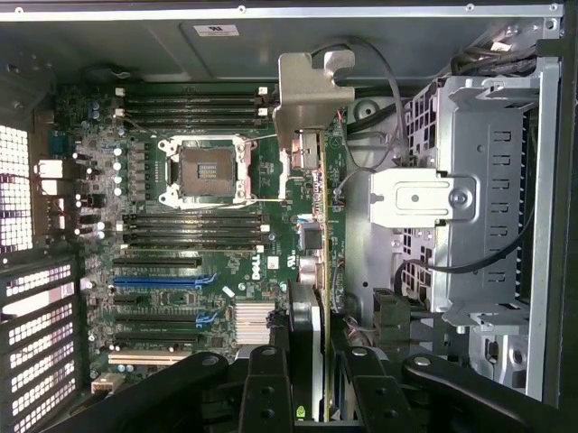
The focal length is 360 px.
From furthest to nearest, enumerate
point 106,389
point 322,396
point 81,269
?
point 81,269 → point 106,389 → point 322,396

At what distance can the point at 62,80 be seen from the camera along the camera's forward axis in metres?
0.358

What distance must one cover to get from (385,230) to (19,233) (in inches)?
14.13

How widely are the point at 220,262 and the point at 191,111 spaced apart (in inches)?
6.27

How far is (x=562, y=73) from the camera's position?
21.5 centimetres

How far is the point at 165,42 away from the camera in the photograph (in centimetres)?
27.5

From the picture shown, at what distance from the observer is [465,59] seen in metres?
0.285

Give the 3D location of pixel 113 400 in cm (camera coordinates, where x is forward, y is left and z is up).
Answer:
(8.1, 4.0, -4.2)

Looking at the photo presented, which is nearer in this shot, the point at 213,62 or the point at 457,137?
the point at 457,137

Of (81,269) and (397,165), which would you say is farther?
(81,269)

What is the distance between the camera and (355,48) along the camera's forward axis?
278 mm

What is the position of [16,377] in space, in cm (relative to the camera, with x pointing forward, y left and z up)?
(29.6, 22.9, -13.2)

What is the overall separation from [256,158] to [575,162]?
26.0 centimetres

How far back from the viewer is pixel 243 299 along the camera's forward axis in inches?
14.86

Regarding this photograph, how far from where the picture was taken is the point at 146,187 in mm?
370

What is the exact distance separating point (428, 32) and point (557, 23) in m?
0.075

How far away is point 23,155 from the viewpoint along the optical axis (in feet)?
1.083

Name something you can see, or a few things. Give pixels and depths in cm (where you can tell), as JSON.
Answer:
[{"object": "drive cage", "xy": [488, 180], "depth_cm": 28.5}, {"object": "empty socket", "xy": [201, 171], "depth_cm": 36.8}, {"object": "cables", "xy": [384, 114]}, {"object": "motherboard", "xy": [181, 234], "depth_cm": 37.2}, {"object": "gpu", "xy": [307, 317], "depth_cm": 13.6}, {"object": "sticker", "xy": [216, 30], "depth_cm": 25.5}]
